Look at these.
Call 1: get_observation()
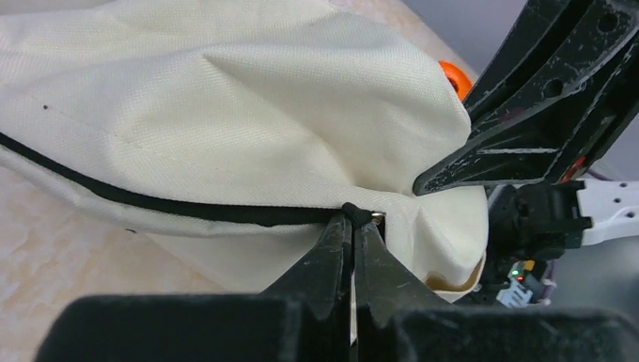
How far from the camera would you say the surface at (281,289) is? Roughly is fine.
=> About 8 centimeters from the camera.
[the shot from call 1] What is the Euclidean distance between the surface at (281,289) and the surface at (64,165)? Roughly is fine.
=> It's about 9 centimeters.
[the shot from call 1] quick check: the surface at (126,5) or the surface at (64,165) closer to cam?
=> Should be the surface at (64,165).
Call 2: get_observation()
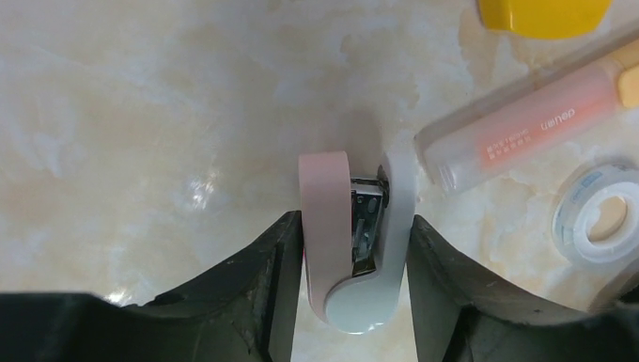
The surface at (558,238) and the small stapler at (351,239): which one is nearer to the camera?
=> That would be the small stapler at (351,239).
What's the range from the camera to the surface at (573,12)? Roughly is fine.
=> Roughly 12 centimeters.
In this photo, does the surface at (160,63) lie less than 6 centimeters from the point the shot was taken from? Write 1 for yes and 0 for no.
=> 0
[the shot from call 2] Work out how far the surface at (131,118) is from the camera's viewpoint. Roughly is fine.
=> Looks like 14 centimeters.
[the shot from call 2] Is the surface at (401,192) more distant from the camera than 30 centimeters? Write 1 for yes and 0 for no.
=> 0
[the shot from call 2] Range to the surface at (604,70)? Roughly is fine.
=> It's about 14 centimeters away.
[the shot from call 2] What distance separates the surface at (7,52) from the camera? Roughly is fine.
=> Looks like 13 centimeters.
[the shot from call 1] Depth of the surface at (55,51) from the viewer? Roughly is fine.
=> The depth is 15 centimeters.
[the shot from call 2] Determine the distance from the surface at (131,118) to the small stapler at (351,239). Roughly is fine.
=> Roughly 9 centimeters.
